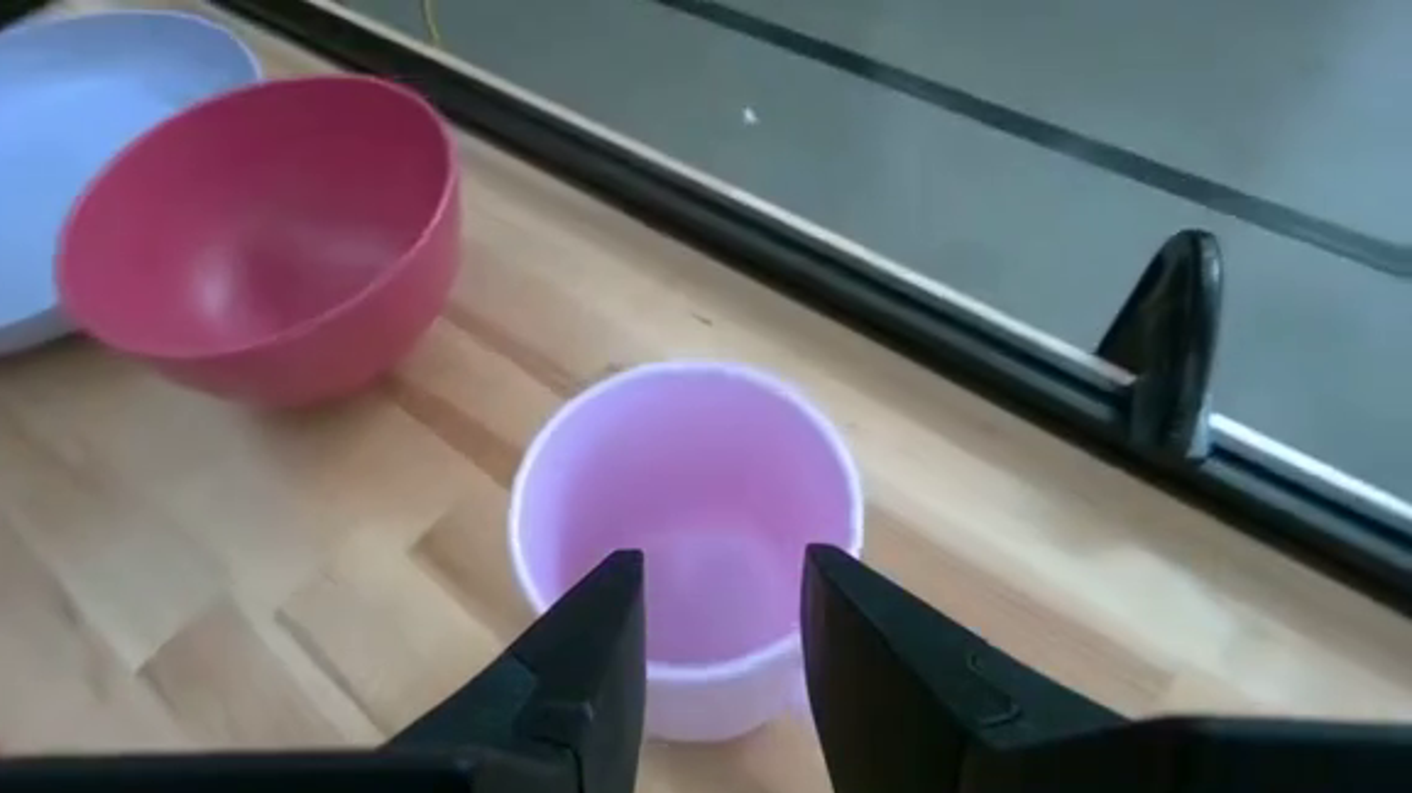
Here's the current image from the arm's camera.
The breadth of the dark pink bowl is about 5.8 inches.
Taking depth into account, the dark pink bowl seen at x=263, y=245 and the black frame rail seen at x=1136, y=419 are 14.0 inches apart.
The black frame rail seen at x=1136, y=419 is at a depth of 10.7 inches.
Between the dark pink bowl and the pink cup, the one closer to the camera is the pink cup.
